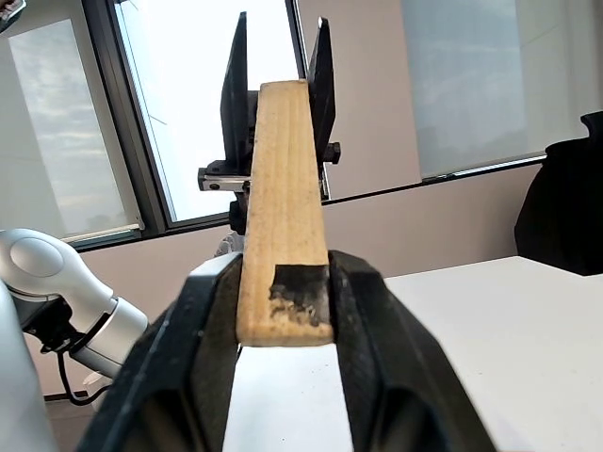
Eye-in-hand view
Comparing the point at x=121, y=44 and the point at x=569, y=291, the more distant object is the point at x=121, y=44.
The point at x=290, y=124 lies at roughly 147mm from the camera.
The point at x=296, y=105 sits 156mm from the camera.
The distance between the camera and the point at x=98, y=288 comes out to 318mm.
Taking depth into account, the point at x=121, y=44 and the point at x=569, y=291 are 1995mm apart.
